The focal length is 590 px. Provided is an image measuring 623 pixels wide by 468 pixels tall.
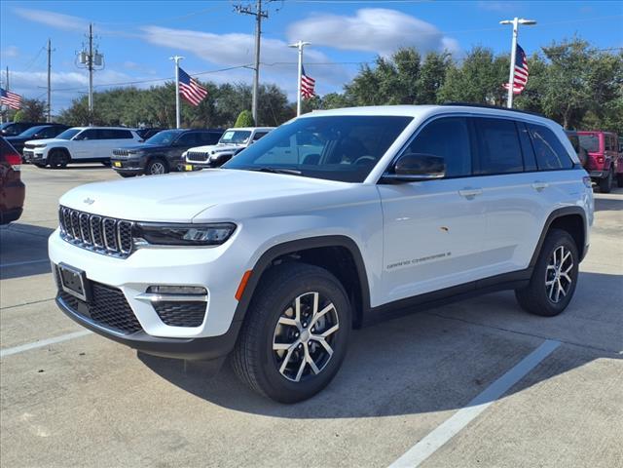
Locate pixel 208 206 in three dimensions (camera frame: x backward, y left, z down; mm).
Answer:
(-3170, 552, -149)

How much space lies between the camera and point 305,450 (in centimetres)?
311

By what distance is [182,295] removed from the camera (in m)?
3.11

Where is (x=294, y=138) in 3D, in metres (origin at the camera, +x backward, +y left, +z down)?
(-4.78, 0.14, -0.77)

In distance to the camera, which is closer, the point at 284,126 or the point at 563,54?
the point at 284,126

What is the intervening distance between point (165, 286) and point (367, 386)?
5.14ft

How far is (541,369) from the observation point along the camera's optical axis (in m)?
4.25

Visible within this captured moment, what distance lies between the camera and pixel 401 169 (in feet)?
12.7

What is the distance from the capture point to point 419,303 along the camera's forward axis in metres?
4.23

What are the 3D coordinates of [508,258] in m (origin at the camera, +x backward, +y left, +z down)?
(-4.96, -1.66, 0.21)

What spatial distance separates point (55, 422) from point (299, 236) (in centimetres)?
175

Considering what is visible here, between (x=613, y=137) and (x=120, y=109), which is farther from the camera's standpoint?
(x=120, y=109)

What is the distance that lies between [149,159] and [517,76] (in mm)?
15505

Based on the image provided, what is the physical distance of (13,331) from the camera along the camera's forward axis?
4836 millimetres

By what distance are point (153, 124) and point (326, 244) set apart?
68530mm

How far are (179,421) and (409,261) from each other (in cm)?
182

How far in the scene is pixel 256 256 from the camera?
3209 mm

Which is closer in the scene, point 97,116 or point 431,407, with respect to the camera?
point 431,407

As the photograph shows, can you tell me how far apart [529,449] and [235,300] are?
1.76m

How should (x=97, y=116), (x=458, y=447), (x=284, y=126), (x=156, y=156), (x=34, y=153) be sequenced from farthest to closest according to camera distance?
(x=97, y=116)
(x=34, y=153)
(x=156, y=156)
(x=284, y=126)
(x=458, y=447)

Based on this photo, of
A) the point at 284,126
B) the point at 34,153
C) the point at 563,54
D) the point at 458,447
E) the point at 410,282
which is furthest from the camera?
the point at 563,54

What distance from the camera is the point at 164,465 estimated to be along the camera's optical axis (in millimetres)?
2969

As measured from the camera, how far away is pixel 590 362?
442cm
